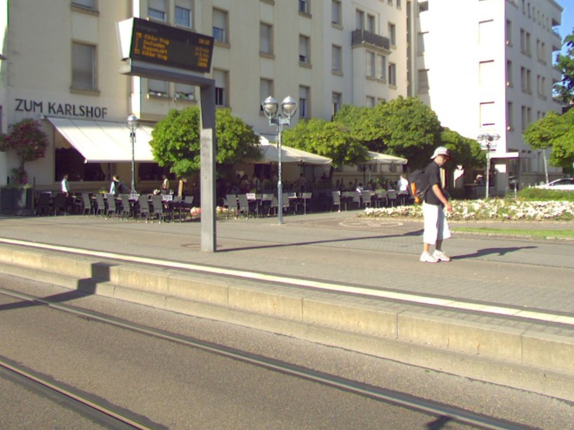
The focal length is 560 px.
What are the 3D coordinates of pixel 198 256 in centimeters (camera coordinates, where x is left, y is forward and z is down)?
(141, 892, 62)

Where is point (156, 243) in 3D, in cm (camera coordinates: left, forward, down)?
(254, 1092, 55)

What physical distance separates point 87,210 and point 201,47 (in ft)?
42.9

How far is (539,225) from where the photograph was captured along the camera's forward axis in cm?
1618

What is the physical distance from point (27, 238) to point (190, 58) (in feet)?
19.3

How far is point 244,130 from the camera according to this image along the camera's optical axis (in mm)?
21047

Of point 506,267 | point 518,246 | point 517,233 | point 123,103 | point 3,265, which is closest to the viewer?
point 506,267

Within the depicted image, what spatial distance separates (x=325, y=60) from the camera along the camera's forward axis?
38.5 m

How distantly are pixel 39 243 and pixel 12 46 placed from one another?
46.0 feet

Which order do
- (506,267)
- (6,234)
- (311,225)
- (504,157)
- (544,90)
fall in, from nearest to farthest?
1. (506,267)
2. (6,234)
3. (311,225)
4. (504,157)
5. (544,90)

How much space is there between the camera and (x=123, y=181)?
84.8 feet

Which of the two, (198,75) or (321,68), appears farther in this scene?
(321,68)

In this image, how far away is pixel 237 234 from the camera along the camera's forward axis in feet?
45.1

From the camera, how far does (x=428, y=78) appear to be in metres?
48.8

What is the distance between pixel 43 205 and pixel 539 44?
159 feet

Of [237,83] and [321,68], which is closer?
[237,83]

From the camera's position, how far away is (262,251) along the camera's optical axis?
32.3 feet

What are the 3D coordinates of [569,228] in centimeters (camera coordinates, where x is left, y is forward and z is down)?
(-747, 1545, 32)

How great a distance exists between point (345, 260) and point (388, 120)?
25.8m

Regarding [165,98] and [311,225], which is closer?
[311,225]

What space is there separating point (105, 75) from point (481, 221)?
1712 cm

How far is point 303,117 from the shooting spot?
37.6 m

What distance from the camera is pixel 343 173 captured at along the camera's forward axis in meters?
40.6
